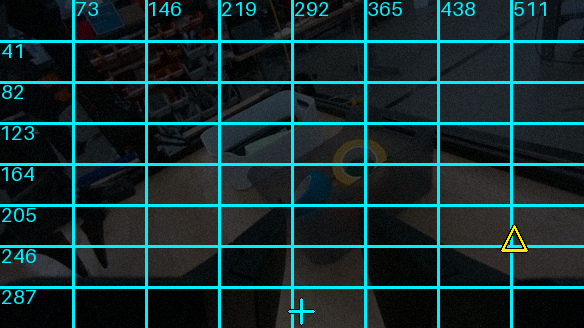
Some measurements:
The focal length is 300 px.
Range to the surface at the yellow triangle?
0.9 ft
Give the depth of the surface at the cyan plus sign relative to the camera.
0.9 ft
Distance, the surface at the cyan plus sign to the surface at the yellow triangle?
0.7 ft
